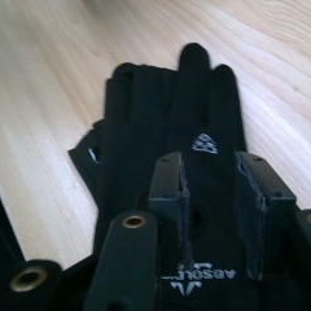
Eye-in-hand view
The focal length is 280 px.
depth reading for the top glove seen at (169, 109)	20.9 cm
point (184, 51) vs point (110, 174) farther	Point (184, 51)
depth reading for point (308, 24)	22.6 cm
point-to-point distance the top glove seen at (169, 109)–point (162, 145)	3.0 cm
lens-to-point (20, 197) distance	22.2 cm
